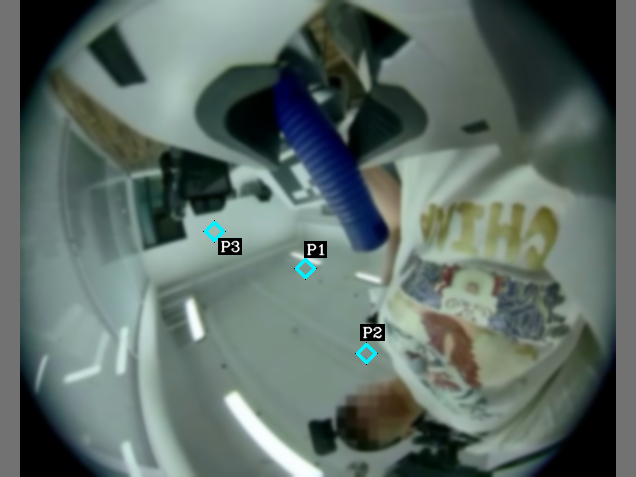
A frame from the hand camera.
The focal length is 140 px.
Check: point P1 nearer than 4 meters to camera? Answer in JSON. {"value": false}
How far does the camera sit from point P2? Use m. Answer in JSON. {"value_m": 2.14}
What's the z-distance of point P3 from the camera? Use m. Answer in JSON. {"value_m": 3.65}
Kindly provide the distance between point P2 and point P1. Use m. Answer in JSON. {"value_m": 3.58}
